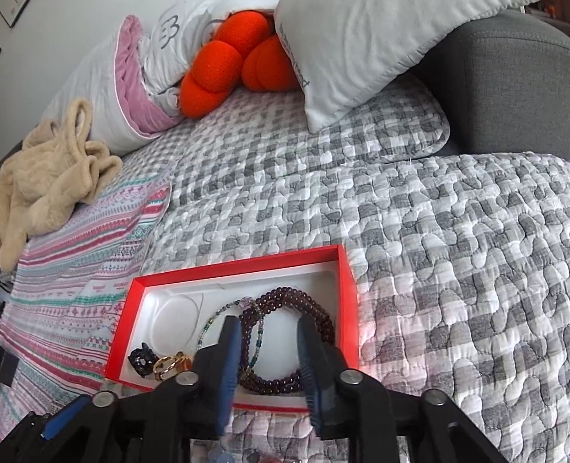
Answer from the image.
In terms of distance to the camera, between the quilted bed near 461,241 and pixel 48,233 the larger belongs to pixel 48,233.
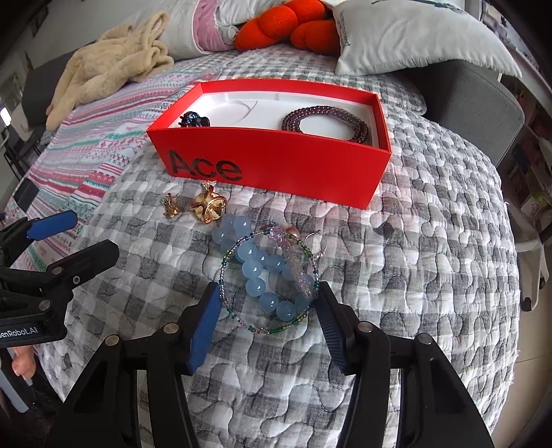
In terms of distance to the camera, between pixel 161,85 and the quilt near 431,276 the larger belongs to pixel 161,85.
